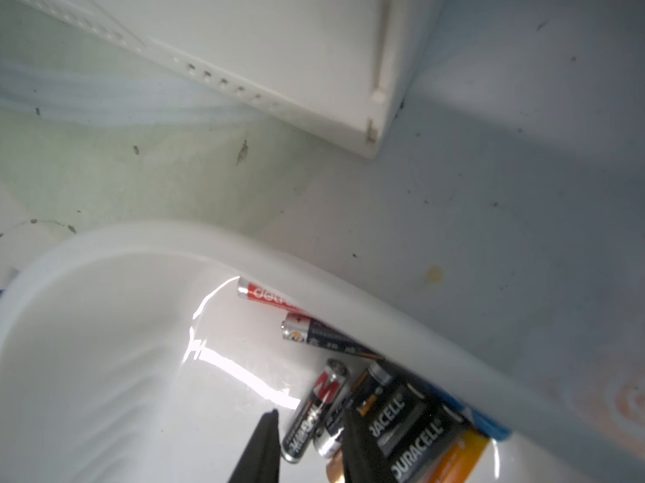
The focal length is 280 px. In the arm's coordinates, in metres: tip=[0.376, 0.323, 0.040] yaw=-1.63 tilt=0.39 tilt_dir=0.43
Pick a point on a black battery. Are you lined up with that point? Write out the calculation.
Black battery: at (326, 389)
Going straight down, the gripper lands at: (311, 389)
Error right in the image ≈ 0.007 m
Error up in the image ≈ 0.001 m
Image right, in the arm's axes = (cos(yaw), sin(yaw)) = (cos(-1.63), sin(-1.63)) = (-0.059, -0.998)
Image up, in the arm's axes = (-sin(yaw), cos(yaw)) = (0.998, -0.059)
Move = error right × image right + error up × image up = 0.007 × (-0.059, -0.998) + 0.001 × (0.998, -0.059) = (0.001, -0.007) m
Goal = tip + move = (0.376, 0.323) + (0.001, -0.007) = (0.377, 0.316) m
Distance to move = √(0.001² + (-0.007)²) = 0.007 m
Lined up (within 0.02 m)? 0.007 < 0.02, so yes
